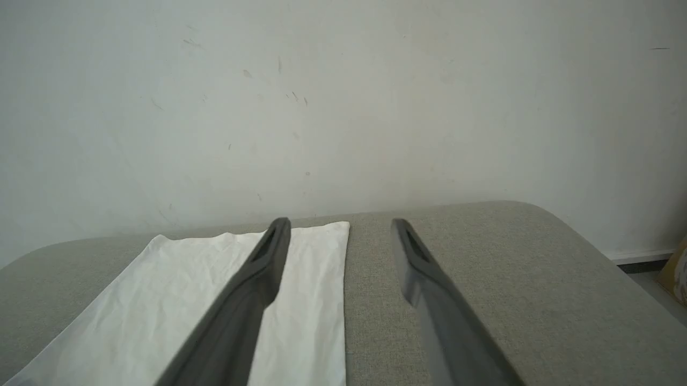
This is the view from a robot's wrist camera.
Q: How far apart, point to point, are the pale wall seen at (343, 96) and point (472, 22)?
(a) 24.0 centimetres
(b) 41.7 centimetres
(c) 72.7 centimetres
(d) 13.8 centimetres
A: (a) 24.0 centimetres
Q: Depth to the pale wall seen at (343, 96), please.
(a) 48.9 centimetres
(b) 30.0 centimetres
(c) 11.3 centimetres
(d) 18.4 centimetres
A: (a) 48.9 centimetres
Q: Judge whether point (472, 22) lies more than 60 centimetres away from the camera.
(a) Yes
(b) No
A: (b) No
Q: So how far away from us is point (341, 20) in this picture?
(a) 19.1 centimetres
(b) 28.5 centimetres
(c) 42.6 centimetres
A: (c) 42.6 centimetres
